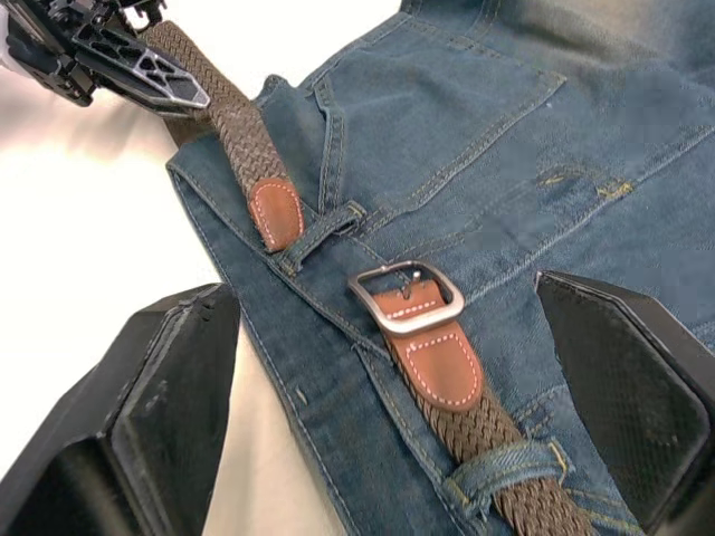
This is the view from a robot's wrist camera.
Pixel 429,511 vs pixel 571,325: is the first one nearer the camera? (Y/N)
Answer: N.
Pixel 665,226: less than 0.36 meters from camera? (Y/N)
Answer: Y.
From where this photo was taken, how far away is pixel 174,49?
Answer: Around 0.256 meters.
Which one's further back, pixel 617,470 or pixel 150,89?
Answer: Pixel 150,89.
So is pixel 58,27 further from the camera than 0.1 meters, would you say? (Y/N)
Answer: Y.
